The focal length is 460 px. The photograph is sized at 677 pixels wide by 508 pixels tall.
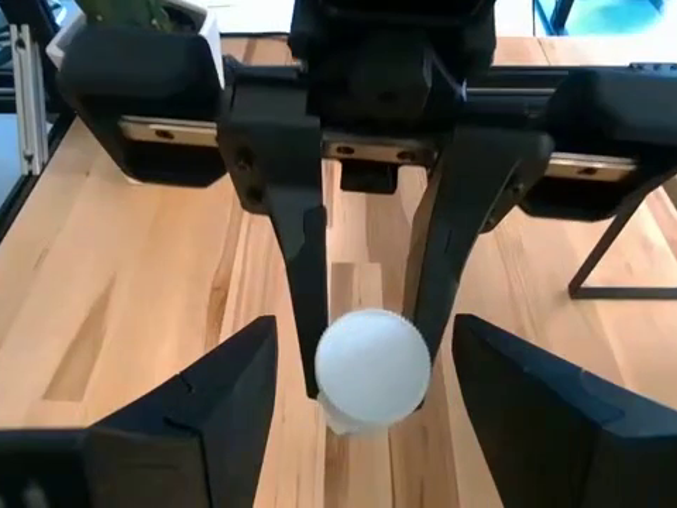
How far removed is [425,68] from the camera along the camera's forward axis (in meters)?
0.131

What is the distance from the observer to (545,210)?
0.168 metres

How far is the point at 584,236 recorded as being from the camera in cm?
42.7

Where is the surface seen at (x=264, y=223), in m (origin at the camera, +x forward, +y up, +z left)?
(0.437, 0.029, 0.071)

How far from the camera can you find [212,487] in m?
0.062

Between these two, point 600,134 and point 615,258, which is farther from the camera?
point 615,258

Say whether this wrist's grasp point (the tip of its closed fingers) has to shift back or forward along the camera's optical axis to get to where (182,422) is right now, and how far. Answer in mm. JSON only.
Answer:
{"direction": "back", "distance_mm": 50}

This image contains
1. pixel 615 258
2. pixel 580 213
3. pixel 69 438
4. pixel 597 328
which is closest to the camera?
pixel 69 438

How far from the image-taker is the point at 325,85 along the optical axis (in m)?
0.135

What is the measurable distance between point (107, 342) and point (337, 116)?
30.8 cm

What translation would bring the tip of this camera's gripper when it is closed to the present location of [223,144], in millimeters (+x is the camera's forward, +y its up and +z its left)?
(27, 52, 43)

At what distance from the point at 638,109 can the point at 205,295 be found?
1.096 feet

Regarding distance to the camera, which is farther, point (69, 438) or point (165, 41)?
point (165, 41)

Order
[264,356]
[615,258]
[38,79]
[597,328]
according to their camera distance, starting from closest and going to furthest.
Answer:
[264,356] → [597,328] → [615,258] → [38,79]

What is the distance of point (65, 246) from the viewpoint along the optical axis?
0.420 metres

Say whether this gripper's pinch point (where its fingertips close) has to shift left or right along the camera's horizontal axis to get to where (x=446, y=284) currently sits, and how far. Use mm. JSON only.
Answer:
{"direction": "right", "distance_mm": 23}

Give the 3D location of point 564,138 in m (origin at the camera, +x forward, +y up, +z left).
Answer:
(0.145, 0.036, -0.072)

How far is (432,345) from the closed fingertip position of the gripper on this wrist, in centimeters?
3.1

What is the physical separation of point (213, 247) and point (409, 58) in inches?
12.67

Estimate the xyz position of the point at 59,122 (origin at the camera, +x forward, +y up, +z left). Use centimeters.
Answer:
(53.0, 15.6, 33.0)

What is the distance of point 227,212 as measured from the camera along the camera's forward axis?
446 mm

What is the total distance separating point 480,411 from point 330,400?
3.2 cm

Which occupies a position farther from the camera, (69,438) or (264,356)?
(264,356)

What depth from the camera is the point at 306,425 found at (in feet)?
1.055

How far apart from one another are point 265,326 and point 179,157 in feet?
0.305

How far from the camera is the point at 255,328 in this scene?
98 mm

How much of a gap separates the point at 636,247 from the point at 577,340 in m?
0.124
